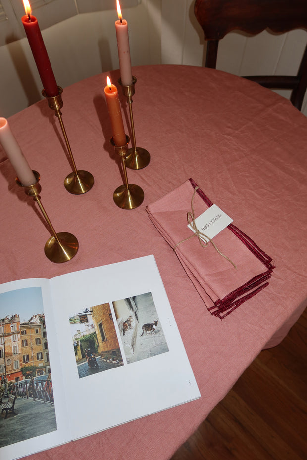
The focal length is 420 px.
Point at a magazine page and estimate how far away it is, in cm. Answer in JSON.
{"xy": [119, 345], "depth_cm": 60.4}
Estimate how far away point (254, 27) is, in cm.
93.2
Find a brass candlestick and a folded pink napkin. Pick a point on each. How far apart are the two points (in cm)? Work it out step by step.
Brass candlestick: at (77, 176), depth ~ 75.4 cm
Folded pink napkin: at (210, 256), depth ~ 65.1 cm
Difference across the image ~ 26.4 cm
Depth difference = 75.4 - 65.1 = 10.3 cm
Total distance = sqrt(difference across the image**2 + depth difference**2) = sqrt(26.4**2 + 10.3**2) = 28.3 cm
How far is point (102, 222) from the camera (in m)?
0.718
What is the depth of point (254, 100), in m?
0.872
